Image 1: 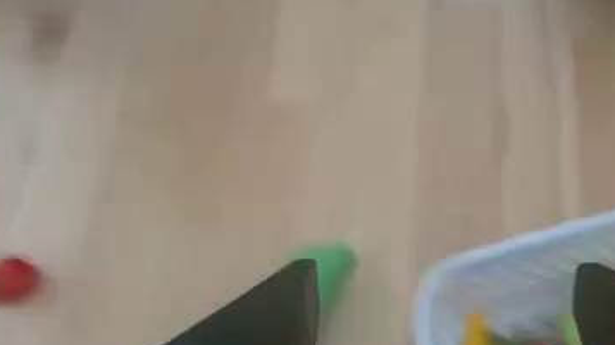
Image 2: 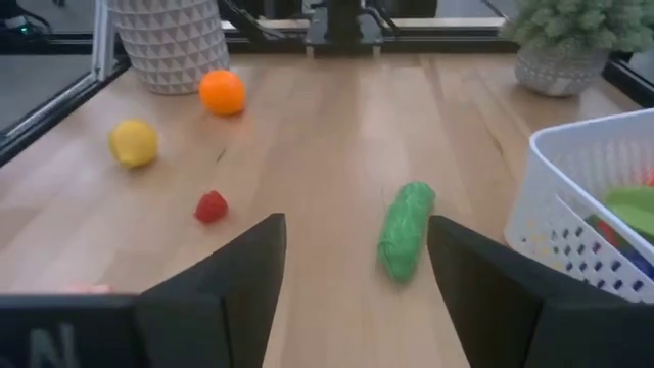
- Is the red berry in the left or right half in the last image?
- Left
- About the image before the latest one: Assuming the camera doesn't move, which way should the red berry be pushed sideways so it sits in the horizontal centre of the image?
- Right
